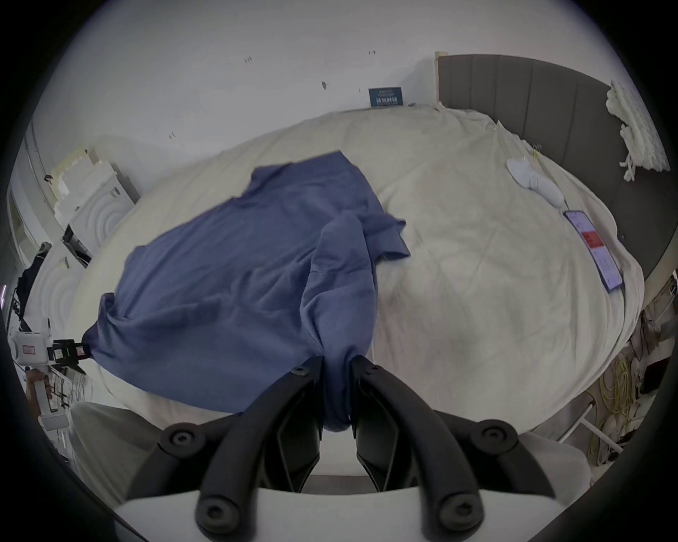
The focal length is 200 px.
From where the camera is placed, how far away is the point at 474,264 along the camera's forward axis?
185mm

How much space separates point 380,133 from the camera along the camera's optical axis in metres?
0.444

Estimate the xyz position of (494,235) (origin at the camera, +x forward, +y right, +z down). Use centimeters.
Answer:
(20.0, 19.4, -4.6)

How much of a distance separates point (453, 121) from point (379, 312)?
0.654 meters

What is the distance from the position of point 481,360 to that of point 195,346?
290 mm

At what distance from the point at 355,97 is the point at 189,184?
0.892 m

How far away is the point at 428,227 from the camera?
0.737 ft

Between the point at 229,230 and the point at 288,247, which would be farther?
the point at 229,230

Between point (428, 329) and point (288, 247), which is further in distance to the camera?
point (288, 247)

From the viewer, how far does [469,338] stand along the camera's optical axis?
0.147 meters

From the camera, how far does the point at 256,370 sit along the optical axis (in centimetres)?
16.1

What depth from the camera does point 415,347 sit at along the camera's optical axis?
156mm

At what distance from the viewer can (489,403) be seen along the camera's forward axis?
4.51 inches

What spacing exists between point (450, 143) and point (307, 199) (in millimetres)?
348

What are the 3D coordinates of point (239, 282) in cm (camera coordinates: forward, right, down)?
(21.9, -11.8, 1.2)

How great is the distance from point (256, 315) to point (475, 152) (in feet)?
1.599

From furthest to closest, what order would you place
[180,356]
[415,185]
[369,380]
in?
[415,185] → [180,356] → [369,380]

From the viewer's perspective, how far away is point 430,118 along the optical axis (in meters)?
0.498

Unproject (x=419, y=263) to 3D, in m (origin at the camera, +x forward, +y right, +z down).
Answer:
(0.200, 0.084, -0.009)

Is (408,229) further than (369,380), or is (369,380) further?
(408,229)

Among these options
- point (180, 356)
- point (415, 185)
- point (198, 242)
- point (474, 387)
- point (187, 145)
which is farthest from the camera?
point (187, 145)

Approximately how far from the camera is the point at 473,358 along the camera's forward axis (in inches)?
5.42

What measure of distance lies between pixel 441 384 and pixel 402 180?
11.03 inches
